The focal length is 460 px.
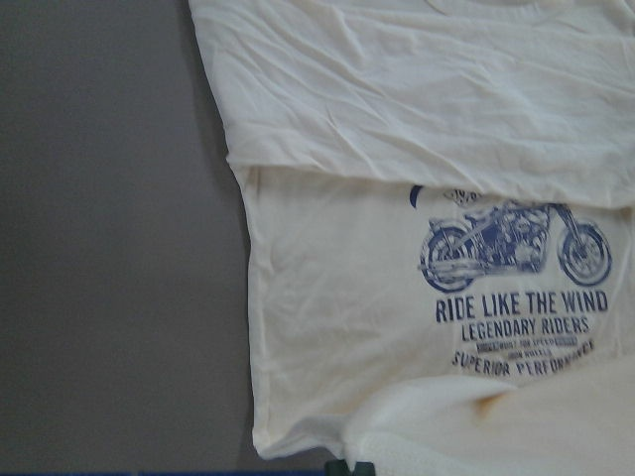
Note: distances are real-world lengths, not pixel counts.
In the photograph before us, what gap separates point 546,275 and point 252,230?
0.232 m

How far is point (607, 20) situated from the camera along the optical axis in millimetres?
400

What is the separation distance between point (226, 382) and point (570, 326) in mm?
266

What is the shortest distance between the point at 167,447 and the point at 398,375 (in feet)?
0.525

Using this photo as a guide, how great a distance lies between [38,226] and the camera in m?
0.288

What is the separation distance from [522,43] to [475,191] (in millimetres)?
133

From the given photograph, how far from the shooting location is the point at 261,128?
327 millimetres

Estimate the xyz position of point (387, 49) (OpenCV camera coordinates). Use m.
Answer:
(0.052, -0.144, 0.347)

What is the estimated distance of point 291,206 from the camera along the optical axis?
32.6cm

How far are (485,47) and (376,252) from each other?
18.9 cm

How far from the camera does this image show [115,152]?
12.00 inches

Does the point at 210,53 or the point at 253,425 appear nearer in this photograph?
the point at 253,425

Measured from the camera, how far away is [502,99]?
0.368 m

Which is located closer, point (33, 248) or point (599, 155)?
point (33, 248)

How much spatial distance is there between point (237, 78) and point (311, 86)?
0.174 feet

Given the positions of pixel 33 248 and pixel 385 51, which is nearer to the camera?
pixel 33 248

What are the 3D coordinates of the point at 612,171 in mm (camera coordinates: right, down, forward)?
(250, -59, 390)

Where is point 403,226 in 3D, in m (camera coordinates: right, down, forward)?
(0.063, -0.011, 0.343)

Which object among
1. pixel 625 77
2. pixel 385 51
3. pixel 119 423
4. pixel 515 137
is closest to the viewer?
pixel 119 423

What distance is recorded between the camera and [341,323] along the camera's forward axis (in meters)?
0.323

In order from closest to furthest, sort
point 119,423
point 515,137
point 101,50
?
point 119,423 < point 101,50 < point 515,137

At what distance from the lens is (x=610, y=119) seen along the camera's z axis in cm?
39.5

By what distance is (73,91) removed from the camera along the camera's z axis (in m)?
0.303
